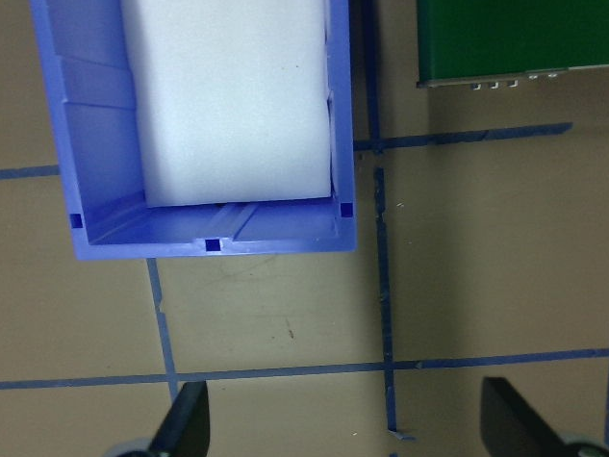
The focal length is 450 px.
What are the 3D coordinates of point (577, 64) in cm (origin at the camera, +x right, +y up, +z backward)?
(20.9, 12.5, -33.8)

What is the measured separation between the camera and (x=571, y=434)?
49.4 cm

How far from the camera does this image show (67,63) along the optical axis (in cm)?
30.2

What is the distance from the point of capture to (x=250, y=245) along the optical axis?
1.029 ft

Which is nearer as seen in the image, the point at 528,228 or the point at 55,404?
the point at 528,228

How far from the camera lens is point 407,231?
1.469 feet

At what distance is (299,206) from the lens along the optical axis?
409 mm

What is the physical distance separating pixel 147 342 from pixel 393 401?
0.925 ft

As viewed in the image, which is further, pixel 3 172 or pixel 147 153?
pixel 3 172

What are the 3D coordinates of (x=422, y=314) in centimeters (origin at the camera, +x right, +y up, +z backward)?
(12.5, -9.0, -46.9)

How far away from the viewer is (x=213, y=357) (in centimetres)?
49.5

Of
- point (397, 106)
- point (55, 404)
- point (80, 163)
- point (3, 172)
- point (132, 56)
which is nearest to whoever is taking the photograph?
point (80, 163)

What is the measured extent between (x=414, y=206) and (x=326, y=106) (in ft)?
0.437

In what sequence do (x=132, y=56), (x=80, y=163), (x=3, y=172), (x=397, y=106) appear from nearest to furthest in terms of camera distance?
(x=80, y=163)
(x=132, y=56)
(x=397, y=106)
(x=3, y=172)

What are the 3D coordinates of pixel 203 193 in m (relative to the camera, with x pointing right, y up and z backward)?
(-0.093, 0.032, -0.412)

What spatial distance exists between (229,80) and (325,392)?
0.343m

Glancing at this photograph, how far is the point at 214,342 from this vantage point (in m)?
0.490

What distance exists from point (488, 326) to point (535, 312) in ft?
0.163

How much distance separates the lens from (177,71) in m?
0.390

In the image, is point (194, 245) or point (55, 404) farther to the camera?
point (55, 404)

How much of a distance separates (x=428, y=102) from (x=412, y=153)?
0.160 ft

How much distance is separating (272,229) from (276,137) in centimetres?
10.2

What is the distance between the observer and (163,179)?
0.411 metres
